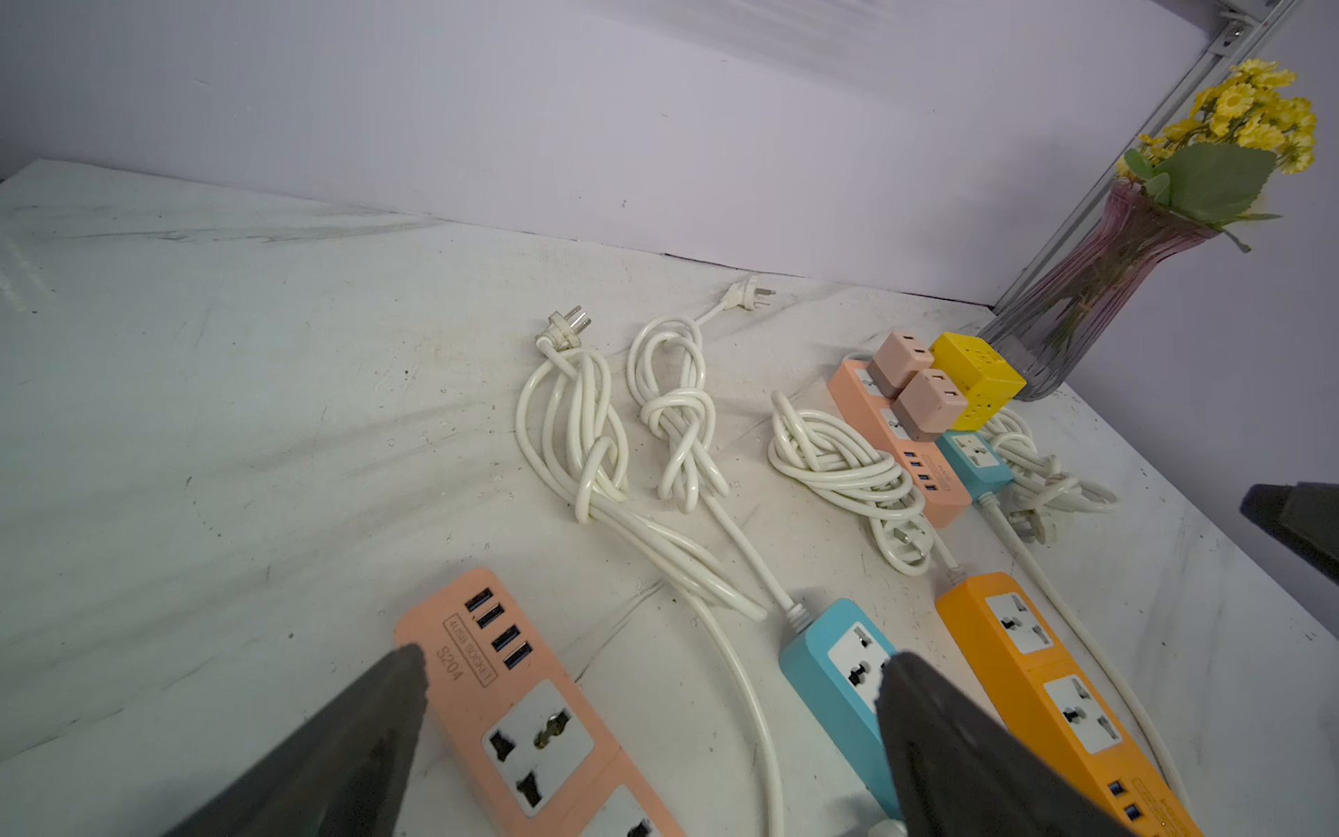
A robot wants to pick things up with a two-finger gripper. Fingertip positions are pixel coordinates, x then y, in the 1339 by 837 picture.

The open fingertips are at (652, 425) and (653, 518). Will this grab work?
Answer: No

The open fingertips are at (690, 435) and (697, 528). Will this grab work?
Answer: Yes

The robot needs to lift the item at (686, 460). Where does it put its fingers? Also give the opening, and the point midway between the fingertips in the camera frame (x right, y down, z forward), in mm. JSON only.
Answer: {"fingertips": [[650, 467], [734, 515]], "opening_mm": 64, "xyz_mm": [22, 50, 315]}

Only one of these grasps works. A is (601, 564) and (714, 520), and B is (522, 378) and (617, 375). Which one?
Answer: B

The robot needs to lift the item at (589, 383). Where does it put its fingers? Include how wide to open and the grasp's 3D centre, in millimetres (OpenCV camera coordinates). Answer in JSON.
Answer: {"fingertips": [[548, 417], [626, 416]], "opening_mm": 54, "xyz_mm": [-49, 3, 326]}

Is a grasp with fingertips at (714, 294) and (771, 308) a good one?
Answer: Yes

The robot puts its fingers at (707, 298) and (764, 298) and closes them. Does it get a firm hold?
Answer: Yes

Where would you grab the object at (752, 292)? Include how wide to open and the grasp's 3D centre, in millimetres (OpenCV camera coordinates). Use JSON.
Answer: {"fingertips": [[709, 287], [779, 310]], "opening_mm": 86, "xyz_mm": [98, -122, 542]}

